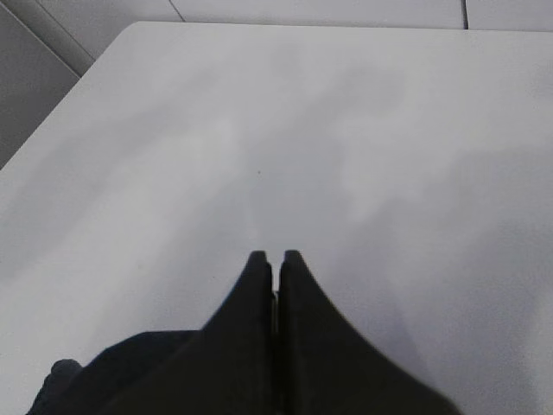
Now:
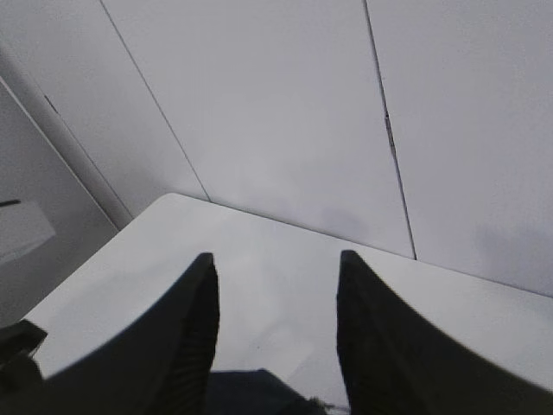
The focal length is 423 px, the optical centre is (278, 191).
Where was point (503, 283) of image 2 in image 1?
out of view
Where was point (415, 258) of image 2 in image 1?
[465, 27]
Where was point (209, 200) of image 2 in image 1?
[182, 19]
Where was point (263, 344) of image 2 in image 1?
[265, 168]
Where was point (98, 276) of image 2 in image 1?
[61, 127]
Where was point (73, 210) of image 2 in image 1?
[41, 75]
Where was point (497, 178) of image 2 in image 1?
out of view
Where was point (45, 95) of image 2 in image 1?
out of view
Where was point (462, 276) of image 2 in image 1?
[539, 37]
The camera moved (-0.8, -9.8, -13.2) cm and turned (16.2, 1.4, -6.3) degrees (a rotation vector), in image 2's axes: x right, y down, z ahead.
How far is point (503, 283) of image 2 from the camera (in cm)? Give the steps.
In image 1: out of view, so can't triangulate
Depth ≈ 46.7 cm
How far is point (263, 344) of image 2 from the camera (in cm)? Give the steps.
In image 1: (265, 168)
Lens distortion: small
Corrected for the turn = (265, 168) rotated by (-16.2, -1.4, 6.3) degrees = (250, 287)
Disparity in y = 287 - 344 = -57 px
Pixels from centre = 287 - 191 = 96 px
Depth = (focal length * move down - pixels from centre * move ahead) / disparity = (423 * (-9.8) - 96 * (-13.2)) / (-57) = (-4145.4 - (-1267.2)) / (-57) = -2878.2 / (-57) = 50.5 cm
